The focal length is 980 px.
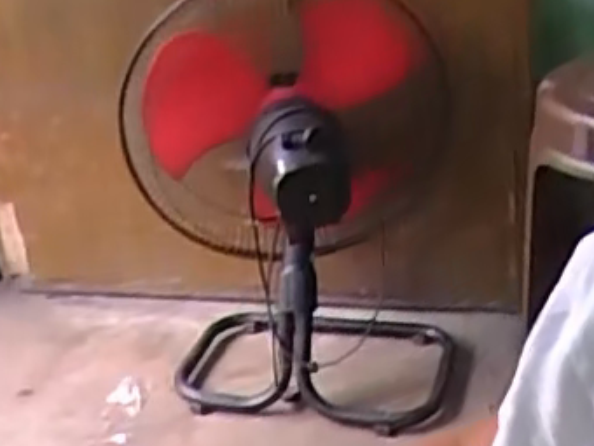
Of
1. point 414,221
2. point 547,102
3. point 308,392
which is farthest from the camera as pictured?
point 414,221

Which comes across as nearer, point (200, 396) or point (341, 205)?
point (341, 205)

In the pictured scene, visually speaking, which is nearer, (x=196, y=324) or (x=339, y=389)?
(x=339, y=389)

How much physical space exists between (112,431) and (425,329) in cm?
48.0

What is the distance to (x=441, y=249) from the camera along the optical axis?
1.592 m

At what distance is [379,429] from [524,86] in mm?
588

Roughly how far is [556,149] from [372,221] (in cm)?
36.4

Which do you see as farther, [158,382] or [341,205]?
[158,382]

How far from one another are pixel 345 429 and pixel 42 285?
0.694m

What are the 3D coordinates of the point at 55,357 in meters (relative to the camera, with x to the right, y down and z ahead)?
(-0.374, 0.208, 1.540)

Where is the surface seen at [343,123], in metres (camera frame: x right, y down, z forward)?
(0.058, -0.125, 1.227)

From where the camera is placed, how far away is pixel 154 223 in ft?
4.954

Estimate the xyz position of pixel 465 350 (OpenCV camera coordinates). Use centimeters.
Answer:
(25.0, 18.9, 144.1)

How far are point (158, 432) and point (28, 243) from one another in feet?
1.495

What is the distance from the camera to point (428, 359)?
4.879ft

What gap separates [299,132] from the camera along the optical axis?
3.939ft

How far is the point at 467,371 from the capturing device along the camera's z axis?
4.637 ft

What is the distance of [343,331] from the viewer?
1488 mm

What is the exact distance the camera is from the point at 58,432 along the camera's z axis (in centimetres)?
139.2

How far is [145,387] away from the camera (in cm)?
140.7

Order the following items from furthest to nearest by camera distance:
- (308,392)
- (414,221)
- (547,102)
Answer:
(414,221) → (308,392) → (547,102)

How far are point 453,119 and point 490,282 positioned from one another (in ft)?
1.279

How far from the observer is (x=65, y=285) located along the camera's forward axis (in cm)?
173.8
